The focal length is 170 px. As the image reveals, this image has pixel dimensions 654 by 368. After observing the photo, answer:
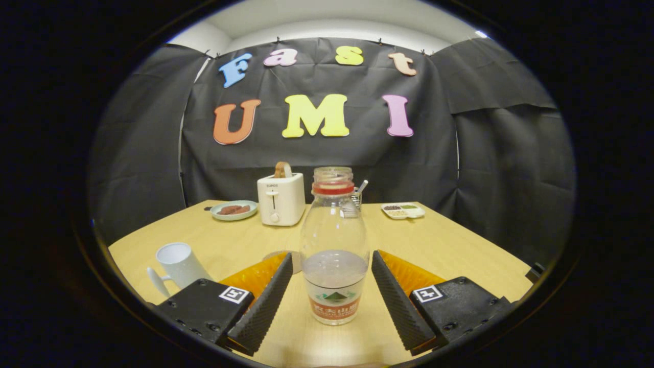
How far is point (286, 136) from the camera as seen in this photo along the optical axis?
2.630 ft

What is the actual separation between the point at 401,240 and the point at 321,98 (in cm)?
85.9

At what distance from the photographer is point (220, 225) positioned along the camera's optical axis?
451mm

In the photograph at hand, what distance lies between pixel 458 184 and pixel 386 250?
869 mm

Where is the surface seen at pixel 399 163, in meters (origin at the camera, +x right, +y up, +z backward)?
(0.357, 0.163, -0.829)

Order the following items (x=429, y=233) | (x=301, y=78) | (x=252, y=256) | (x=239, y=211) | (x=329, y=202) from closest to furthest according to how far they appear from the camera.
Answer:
1. (x=329, y=202)
2. (x=252, y=256)
3. (x=429, y=233)
4. (x=239, y=211)
5. (x=301, y=78)

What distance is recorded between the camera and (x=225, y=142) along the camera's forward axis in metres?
0.792

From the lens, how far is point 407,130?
80.5 cm

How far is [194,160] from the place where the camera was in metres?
0.791

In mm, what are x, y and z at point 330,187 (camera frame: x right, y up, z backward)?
(-1, 2, -118)

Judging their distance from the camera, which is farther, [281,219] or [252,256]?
[281,219]

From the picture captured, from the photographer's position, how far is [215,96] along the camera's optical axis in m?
0.751

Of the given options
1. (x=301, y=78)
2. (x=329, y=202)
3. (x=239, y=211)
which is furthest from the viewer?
(x=301, y=78)

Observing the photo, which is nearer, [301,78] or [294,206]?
[294,206]

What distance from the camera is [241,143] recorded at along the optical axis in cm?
79.6

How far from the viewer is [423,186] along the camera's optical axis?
2.793ft

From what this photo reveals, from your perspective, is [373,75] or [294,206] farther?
[373,75]

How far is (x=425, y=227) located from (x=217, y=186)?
3.422ft

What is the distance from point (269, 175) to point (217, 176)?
1.120ft

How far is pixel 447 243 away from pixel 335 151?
0.668 metres

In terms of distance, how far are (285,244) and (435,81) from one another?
4.668ft

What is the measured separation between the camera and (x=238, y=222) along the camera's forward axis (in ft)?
1.613

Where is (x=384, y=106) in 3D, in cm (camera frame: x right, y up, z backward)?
(29.1, 53.4, -78.9)
